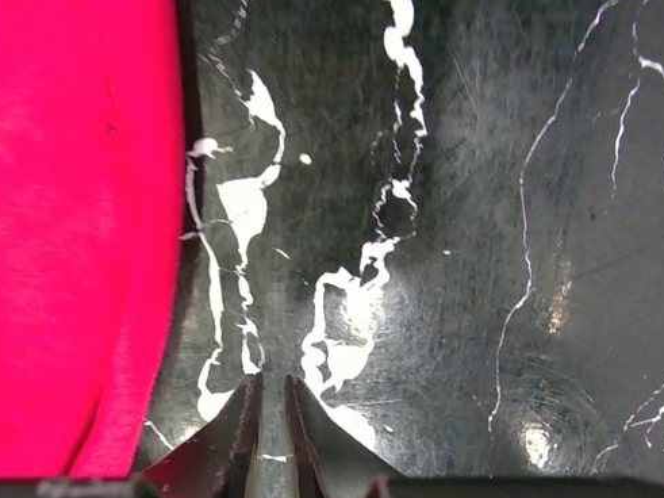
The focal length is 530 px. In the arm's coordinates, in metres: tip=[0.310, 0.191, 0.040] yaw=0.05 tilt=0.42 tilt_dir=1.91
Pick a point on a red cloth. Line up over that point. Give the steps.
Red cloth: at (11, 168)
Going straight down, the gripper lands at: (284, 334)
Offset right in the image: about -0.080 m
Offset up in the image: about 0.055 m
Image right, in the arm's axes = (cos(yaw), sin(yaw)) = (cos(0.05), sin(0.05)) = (0.999, 0.050)
Image up, in the arm's axes = (-sin(yaw), cos(yaw)) = (-0.050, 0.999)
Move = offset right * image right + offset up * image up = -0.080 * (0.999, 0.050) + 0.055 * (-0.050, 0.999) = (-0.083, 0.051) m
New position = tip + move = (0.310, 0.191) + (-0.083, 0.051) = (0.227, 0.242) m
Length of the move = sqrt((-0.083)^2 + 0.051^2) = 0.097 m
Lined up before the move (within 0.02 m)? 0.097 >= 0.02, so no
